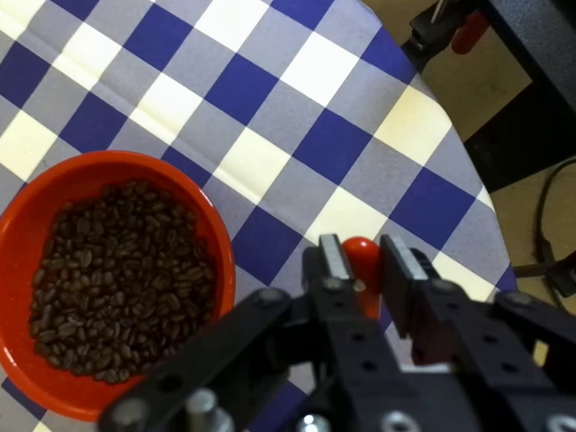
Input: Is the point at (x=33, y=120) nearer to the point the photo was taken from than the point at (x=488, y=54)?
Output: yes
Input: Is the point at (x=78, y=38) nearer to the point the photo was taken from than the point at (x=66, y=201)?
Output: no
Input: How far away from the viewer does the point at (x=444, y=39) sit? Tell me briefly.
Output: Approximately 13.5 inches.
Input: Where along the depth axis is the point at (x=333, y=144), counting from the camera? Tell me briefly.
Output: 12.6 inches, roughly.
